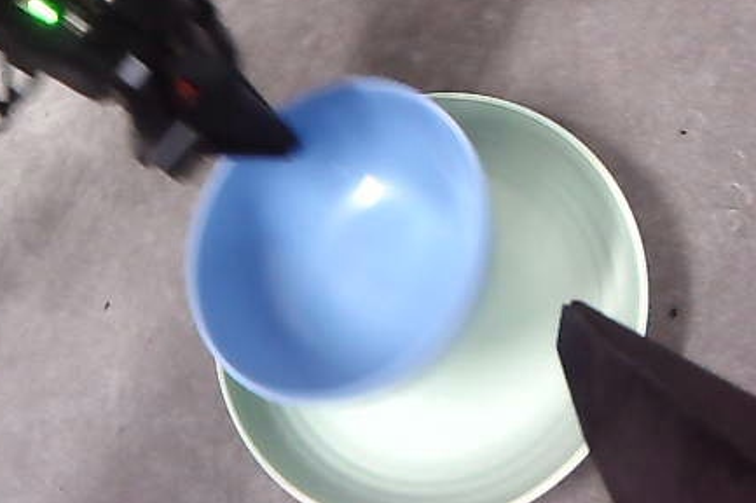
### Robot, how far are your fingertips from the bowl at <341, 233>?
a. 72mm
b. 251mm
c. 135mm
b. 251mm

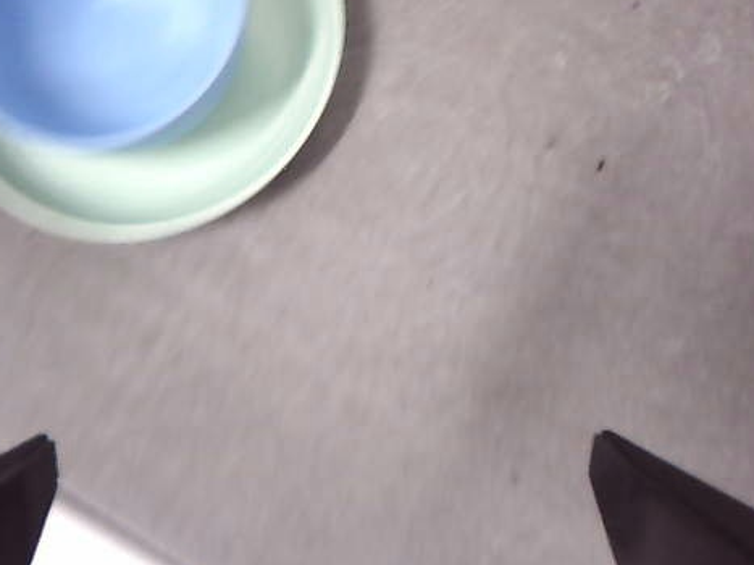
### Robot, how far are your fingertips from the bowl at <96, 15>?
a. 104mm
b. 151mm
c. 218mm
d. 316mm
d. 316mm

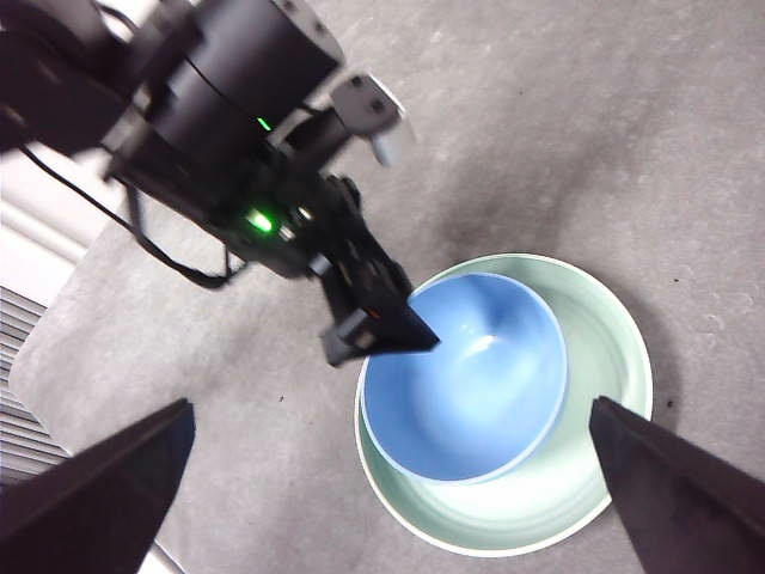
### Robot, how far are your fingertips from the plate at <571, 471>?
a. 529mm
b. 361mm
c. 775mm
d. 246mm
d. 246mm

